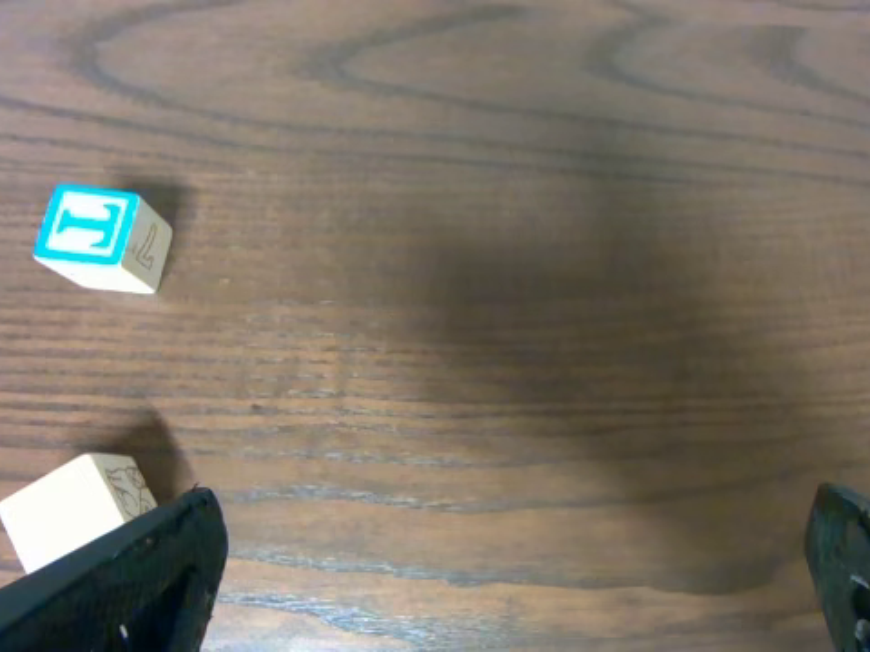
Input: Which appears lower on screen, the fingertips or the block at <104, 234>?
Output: the fingertips
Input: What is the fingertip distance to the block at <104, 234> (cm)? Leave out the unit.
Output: 19.7
